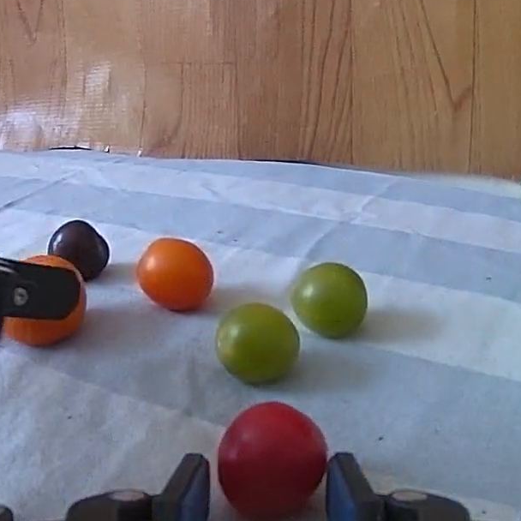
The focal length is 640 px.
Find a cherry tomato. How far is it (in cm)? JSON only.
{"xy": [272, 450], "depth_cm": 13.8}
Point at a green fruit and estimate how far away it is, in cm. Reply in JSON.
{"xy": [258, 342], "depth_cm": 20.9}
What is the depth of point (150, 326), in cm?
25.5
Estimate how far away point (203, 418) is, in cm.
20.4
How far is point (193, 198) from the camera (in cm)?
40.0
